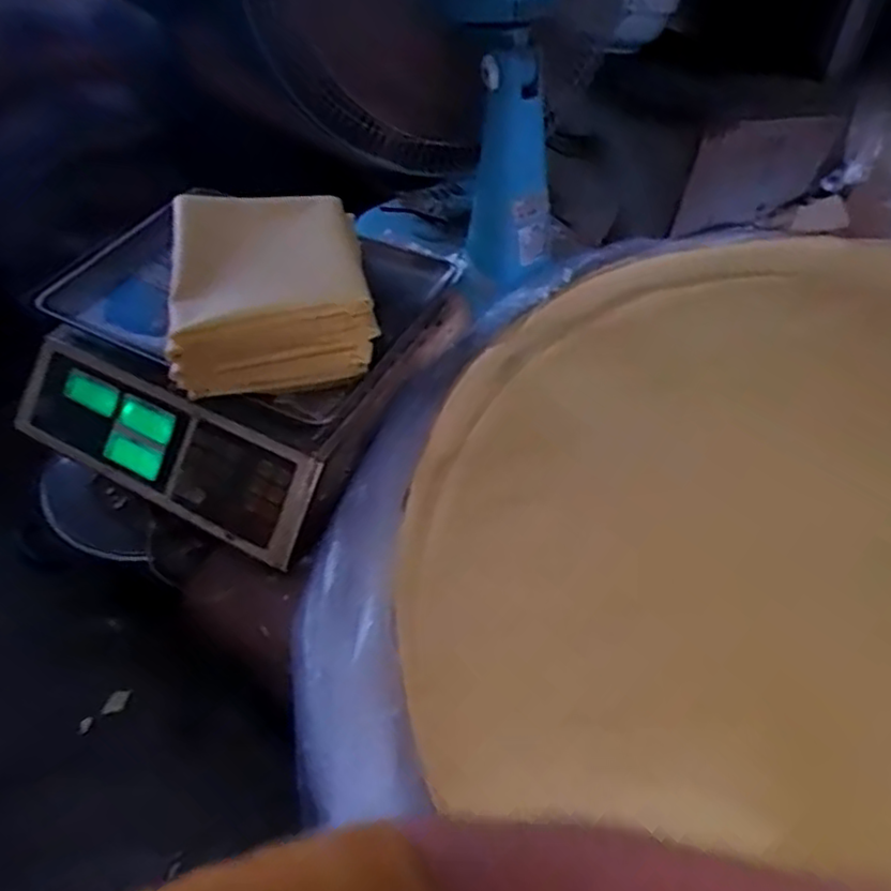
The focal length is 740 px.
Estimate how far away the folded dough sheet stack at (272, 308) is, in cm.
63.6
